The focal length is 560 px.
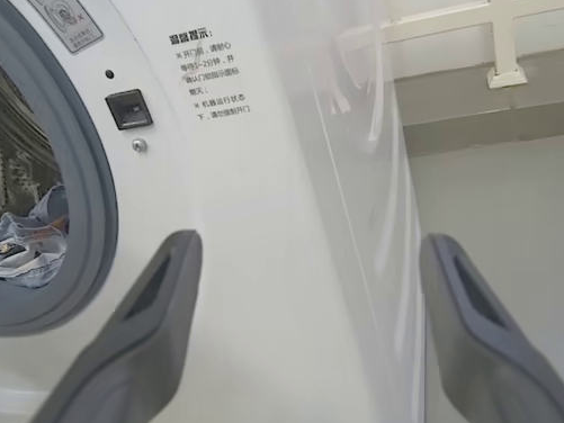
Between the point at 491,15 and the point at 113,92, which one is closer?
the point at 113,92

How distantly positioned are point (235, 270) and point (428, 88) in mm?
859

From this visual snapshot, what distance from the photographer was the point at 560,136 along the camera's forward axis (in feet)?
3.201

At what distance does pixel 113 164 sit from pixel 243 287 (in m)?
0.106

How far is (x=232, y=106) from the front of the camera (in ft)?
0.874

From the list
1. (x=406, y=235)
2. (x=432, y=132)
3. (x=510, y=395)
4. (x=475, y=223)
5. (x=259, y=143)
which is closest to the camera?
(x=510, y=395)

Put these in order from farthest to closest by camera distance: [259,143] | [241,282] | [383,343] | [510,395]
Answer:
[383,343], [241,282], [259,143], [510,395]

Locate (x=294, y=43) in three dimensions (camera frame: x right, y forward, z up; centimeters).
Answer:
(0.8, 27.6, 8.6)

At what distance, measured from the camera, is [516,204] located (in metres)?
0.856

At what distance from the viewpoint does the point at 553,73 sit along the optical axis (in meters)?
1.015

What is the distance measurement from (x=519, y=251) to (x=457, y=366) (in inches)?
29.40

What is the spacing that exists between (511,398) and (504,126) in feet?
3.249

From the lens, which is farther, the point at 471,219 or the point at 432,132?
the point at 432,132

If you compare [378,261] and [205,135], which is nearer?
[205,135]

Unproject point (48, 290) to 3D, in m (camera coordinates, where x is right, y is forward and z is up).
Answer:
(-0.166, 0.408, -0.057)

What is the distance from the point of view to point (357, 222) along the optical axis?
37.6 cm

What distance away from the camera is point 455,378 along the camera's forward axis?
8.8 cm

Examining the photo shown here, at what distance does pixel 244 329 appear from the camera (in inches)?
13.95

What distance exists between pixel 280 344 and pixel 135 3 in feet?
0.718

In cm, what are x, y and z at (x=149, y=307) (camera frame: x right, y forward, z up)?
(-2.0, 8.8, -1.5)

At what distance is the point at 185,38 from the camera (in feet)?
0.826

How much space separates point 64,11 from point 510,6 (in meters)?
0.885

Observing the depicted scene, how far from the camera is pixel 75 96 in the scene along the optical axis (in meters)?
0.306
